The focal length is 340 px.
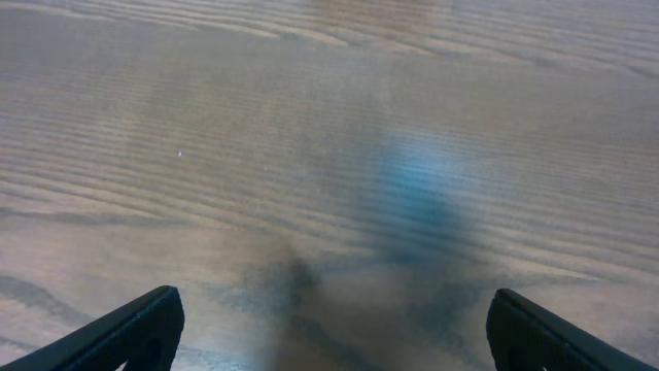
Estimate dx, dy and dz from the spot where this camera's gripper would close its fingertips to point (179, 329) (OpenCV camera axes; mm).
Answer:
(-43, 8, 1)

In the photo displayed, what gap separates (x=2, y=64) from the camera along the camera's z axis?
0.278 m

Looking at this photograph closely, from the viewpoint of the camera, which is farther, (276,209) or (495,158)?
(495,158)

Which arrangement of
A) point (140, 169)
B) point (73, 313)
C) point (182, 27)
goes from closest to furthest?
point (73, 313), point (140, 169), point (182, 27)

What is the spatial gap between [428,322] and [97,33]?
1.175 ft

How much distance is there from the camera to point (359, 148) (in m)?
0.239

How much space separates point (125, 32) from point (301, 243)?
0.259 m

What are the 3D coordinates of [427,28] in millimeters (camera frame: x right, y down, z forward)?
(87, -144, 304)

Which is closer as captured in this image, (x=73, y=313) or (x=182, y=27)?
(x=73, y=313)

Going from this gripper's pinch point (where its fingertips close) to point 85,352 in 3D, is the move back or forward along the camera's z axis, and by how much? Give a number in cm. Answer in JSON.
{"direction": "back", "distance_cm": 3.4}

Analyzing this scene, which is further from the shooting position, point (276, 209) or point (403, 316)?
point (276, 209)

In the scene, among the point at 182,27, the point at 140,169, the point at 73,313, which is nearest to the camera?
the point at 73,313

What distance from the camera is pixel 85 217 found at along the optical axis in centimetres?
21.2

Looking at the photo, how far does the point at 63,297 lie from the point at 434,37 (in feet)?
1.089

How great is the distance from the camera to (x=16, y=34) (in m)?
0.295

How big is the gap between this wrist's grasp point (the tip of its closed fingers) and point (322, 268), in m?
0.104

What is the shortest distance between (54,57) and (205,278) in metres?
0.248

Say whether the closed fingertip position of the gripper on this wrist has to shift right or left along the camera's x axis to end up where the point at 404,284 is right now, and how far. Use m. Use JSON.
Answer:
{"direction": "right", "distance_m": 0.043}

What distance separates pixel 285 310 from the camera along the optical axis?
0.612ft

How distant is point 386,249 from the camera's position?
8.02 inches

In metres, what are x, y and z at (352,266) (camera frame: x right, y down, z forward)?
(0.012, 0.048, 0.199)

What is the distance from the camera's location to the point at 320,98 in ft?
0.859

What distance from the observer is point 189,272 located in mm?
196

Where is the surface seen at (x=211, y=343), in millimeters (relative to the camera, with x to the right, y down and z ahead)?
(-65, 85, 178)

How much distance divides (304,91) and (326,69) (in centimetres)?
3.0

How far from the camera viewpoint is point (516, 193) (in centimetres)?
22.3

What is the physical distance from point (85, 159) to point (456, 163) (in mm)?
261
